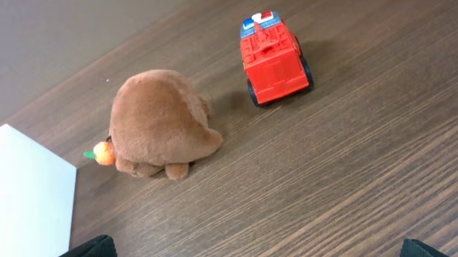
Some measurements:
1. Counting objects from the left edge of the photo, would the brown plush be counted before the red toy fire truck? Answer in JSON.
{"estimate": "yes"}
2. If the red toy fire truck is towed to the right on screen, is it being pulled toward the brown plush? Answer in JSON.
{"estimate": "no"}
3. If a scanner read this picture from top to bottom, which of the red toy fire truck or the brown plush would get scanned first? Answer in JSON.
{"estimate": "the red toy fire truck"}
